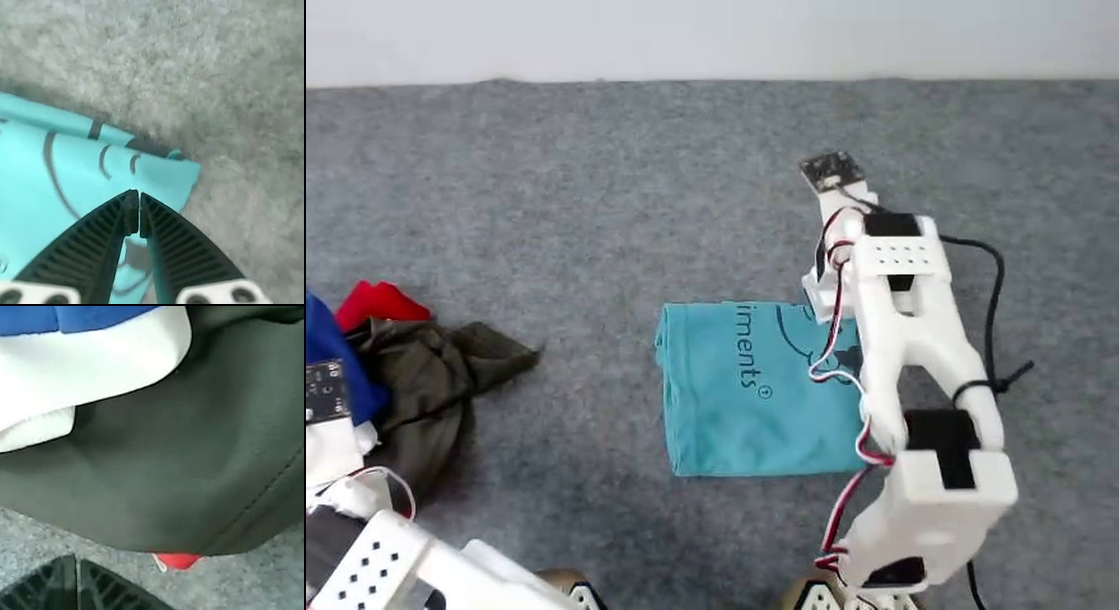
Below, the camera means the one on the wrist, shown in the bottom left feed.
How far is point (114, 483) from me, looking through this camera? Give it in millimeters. 151mm
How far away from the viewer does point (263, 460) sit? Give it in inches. 5.7in
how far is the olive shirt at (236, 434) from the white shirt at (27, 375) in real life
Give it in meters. 0.059m
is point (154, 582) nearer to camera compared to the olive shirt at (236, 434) no
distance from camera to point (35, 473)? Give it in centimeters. 15.6cm
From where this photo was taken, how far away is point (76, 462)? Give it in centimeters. 15.5cm
